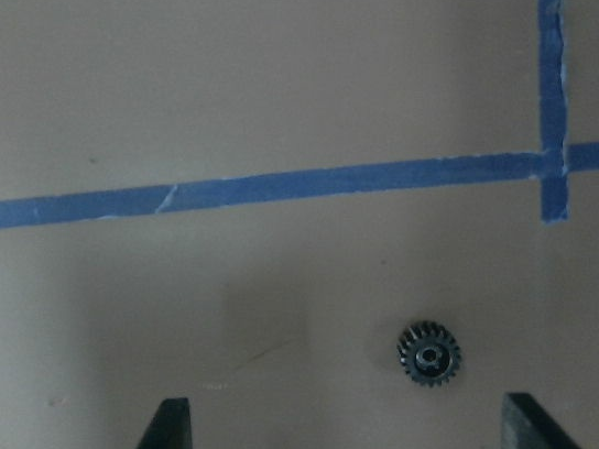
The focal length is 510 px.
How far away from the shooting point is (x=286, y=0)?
175mm

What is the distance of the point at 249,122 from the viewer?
181mm

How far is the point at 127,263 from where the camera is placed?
18.8 cm

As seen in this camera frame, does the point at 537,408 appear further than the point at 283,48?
No

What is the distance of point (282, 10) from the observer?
17.5cm

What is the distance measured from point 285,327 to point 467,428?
3.19 inches

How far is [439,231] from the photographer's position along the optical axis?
0.186 m

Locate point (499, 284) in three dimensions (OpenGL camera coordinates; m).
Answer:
(0.074, -0.022, -0.189)

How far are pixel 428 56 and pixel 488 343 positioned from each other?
0.354 ft

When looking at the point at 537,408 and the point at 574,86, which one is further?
the point at 574,86

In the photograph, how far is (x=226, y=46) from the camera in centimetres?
17.7

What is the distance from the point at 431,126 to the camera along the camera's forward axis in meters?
0.181

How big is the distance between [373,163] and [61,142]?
0.111 metres

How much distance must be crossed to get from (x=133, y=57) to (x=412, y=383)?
0.156 meters

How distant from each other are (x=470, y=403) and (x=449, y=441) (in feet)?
0.058

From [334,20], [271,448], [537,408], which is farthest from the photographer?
[271,448]

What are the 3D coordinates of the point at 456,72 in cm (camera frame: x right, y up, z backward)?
(5.5, 5.3, -17.8)

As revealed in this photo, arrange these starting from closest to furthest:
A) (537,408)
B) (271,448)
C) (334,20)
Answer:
(537,408)
(334,20)
(271,448)

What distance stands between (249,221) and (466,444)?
12.0cm

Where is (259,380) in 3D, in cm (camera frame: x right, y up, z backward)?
(-1.5, -5.9, -19.4)

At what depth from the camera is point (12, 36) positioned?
0.580ft

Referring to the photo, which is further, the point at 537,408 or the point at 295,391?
the point at 295,391

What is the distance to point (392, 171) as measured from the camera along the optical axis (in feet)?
0.600
